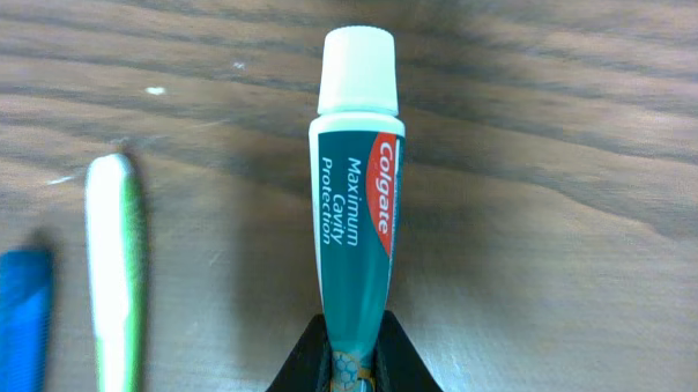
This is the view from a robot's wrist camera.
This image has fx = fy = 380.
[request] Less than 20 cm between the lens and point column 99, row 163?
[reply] yep
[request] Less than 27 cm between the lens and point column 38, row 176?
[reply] yep
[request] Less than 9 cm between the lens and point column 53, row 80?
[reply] nope
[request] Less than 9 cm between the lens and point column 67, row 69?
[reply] nope
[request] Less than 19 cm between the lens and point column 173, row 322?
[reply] yep
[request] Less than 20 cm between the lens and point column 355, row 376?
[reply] yep
